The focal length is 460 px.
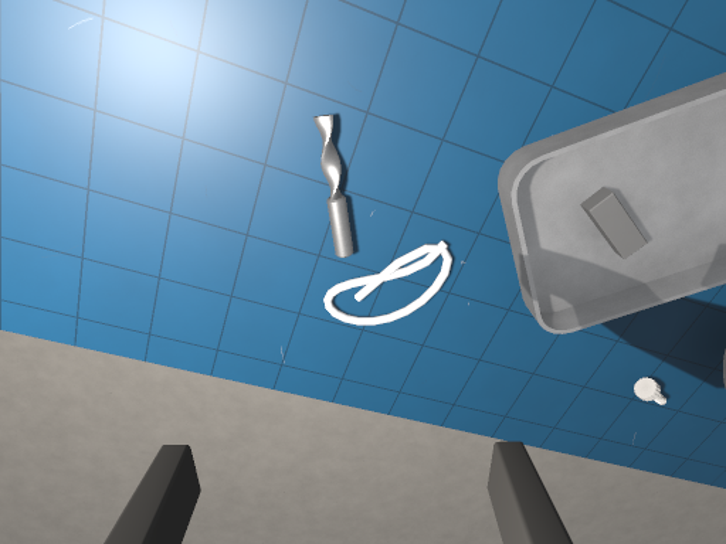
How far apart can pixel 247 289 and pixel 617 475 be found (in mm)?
1782

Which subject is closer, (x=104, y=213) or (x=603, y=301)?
(x=104, y=213)

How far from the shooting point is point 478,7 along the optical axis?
0.844 ft

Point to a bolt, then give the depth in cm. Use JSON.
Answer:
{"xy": [650, 391], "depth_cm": 38.3}

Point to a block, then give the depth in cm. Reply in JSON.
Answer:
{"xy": [614, 223], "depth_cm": 30.6}

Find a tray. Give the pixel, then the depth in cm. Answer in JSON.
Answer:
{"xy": [652, 189], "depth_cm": 31.1}

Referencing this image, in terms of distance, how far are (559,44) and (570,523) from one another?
1961 mm

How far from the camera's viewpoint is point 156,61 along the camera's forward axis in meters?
0.260

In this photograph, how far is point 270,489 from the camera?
5.101 feet

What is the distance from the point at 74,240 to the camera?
30.7 cm

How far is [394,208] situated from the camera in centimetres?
31.0

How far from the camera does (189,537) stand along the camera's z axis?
5.410ft

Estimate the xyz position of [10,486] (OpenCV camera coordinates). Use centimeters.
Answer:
(-113.7, 69.3, 147.4)

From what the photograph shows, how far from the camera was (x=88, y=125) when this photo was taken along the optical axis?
274mm

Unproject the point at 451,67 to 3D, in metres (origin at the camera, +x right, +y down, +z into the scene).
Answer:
(0.053, -0.121, 0.271)

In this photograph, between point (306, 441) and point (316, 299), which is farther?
point (306, 441)

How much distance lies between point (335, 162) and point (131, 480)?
5.272ft

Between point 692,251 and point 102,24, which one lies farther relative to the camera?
point 692,251

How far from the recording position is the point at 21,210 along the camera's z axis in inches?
11.63

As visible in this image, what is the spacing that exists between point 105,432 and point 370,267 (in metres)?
1.412
